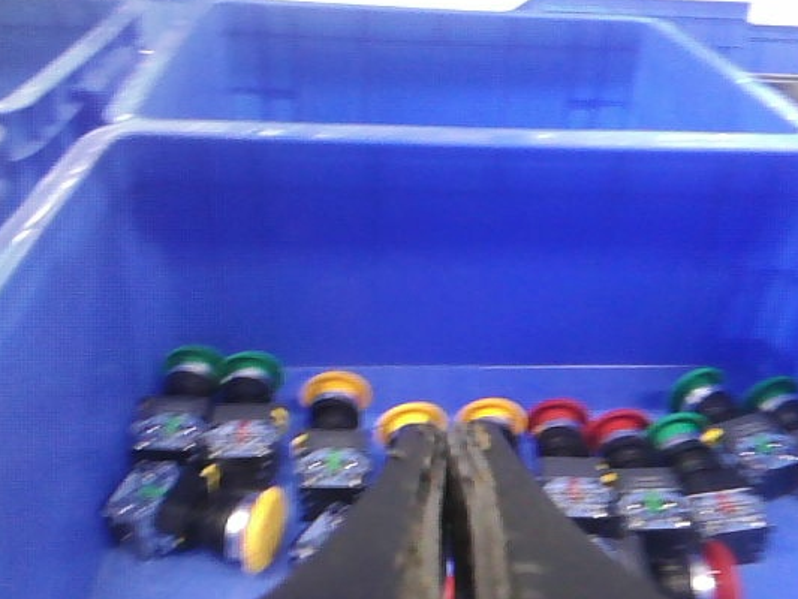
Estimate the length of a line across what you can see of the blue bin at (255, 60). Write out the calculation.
Physical size ~ 41.9 cm
Edges: (147, 62), (761, 86)
Size in the image = sqrt((761 - 147)**2 + (86 - 62)**2) = 614 px
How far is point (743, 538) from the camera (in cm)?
36.4
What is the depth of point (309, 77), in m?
0.671
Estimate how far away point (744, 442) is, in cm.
40.7
